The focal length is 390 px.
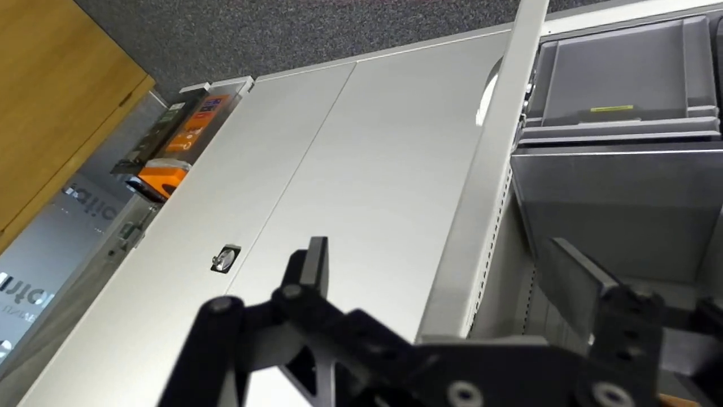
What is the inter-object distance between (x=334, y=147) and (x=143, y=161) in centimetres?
117.0

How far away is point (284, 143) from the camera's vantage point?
147.3 cm

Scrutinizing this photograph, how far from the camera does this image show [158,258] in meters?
1.384

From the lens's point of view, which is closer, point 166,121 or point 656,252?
point 656,252

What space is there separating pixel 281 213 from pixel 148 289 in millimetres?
534

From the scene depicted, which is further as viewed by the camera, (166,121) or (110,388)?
(166,121)

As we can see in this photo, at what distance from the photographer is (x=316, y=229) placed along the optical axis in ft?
3.621

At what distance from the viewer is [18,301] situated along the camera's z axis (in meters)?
1.979

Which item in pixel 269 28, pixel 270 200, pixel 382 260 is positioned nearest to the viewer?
pixel 382 260

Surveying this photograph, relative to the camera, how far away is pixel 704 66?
91.4 cm

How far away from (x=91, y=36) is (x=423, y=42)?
1.860 m

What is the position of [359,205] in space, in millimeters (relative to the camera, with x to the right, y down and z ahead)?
(11, 7, 1089)

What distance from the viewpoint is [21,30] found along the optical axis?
1.896m

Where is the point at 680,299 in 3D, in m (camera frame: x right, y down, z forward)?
(0.935, 0.279, 1.113)

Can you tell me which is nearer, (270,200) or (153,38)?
(270,200)

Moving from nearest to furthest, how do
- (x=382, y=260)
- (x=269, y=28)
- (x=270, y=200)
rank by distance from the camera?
(x=382, y=260), (x=270, y=200), (x=269, y=28)

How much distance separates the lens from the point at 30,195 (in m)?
1.908

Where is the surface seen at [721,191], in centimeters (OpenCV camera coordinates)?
(80.3, -2.4, 84.9)

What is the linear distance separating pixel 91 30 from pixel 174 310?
1824 mm

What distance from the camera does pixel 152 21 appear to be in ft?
6.385

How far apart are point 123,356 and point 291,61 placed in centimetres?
136.0

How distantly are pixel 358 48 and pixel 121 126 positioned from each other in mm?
1640

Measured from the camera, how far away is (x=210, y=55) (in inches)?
78.54
